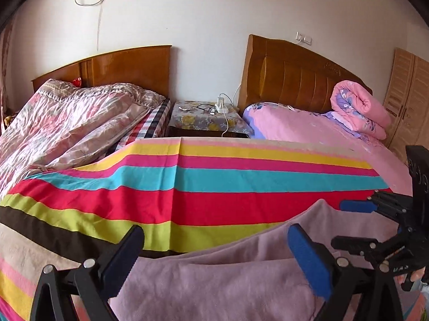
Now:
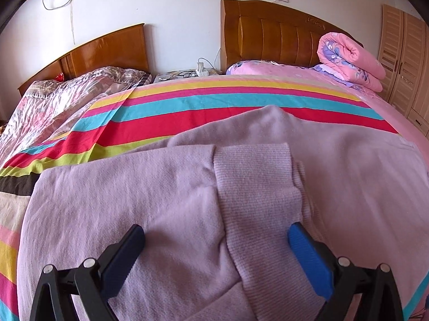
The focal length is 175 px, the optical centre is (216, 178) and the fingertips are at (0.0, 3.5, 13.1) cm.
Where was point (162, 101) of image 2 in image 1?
[220, 170]
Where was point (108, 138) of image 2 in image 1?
[179, 213]
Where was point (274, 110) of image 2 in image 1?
[324, 207]
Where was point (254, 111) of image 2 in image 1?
[312, 208]
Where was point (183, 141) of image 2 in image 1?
[270, 243]
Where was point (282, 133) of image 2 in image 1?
[328, 228]
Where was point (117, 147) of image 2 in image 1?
[195, 229]
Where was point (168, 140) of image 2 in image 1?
[257, 241]
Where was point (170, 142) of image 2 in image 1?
[260, 244]
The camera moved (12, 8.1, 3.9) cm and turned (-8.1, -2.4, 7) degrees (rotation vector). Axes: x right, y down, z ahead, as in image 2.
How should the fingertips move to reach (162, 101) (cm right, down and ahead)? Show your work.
Same point in image 1: (220, 170)
Lens distortion: too large to triangulate
Estimated depth ≈ 29.2 cm
Right of the camera ≈ -10.1 cm
Down from the camera ≈ -14.4 cm
Offset = (right, down, depth) - fingertips = (-10.1, -14.4, 29.2) - (0.0, 3.5, 13.1) = (-10.1, -17.9, 16.1) cm
Would the fingertips close on that exact spot? no
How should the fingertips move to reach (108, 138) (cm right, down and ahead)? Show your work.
Same point in image 1: (179, 213)
Lens distortion: too large to triangulate
Estimated depth ≈ 21.7 cm
Right of the camera ≈ -16.0 cm
Down from the camera ≈ -5.9 cm
Offset = (right, down, depth) - fingertips = (-16.0, -5.9, 21.7) - (0.0, 3.5, 13.1) = (-16.0, -9.4, 8.6) cm
Would the fingertips close on that exact spot? no
